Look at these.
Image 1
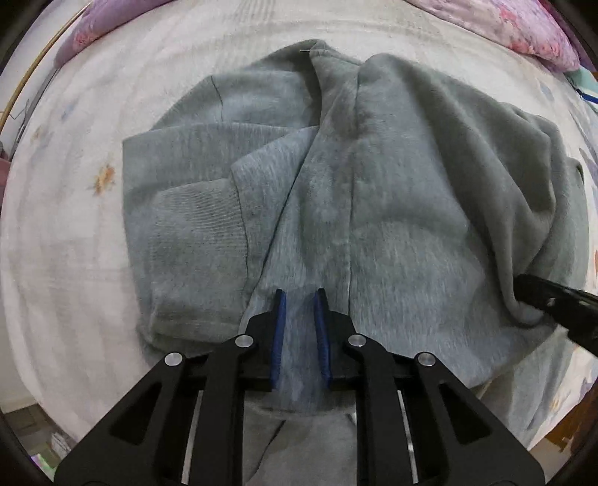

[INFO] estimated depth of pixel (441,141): 114 mm
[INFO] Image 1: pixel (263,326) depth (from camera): 85 mm
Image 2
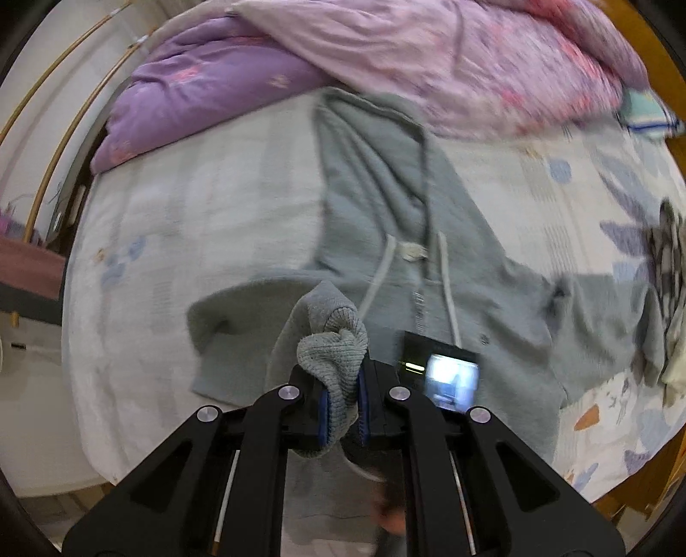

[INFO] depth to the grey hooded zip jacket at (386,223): 336 mm
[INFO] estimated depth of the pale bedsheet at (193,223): 402 mm
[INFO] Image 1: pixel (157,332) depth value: 106 mm
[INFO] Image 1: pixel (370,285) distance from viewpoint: 103 mm
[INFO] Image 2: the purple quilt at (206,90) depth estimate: 410 mm
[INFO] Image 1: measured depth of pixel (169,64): 166 mm
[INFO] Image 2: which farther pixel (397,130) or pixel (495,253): Pixel (397,130)
